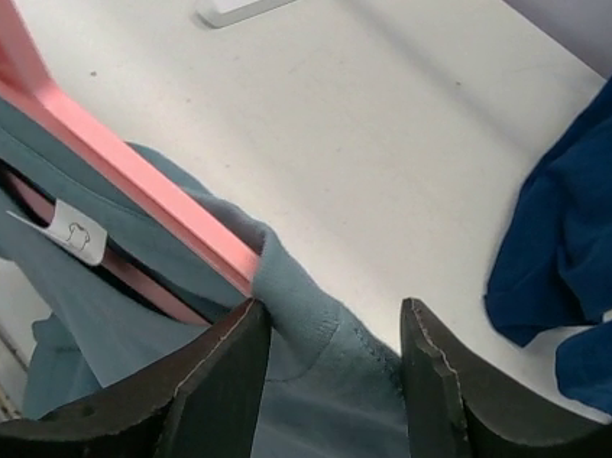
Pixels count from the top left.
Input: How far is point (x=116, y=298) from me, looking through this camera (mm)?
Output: 206 millimetres
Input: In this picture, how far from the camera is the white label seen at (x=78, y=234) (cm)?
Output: 19.6 centimetres
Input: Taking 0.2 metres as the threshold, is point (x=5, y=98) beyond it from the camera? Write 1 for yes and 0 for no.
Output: 0
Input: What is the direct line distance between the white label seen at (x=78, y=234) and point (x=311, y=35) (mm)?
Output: 551 millimetres
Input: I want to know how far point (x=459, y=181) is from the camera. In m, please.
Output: 0.597 metres
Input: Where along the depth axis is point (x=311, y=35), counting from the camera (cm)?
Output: 68.8 centimetres
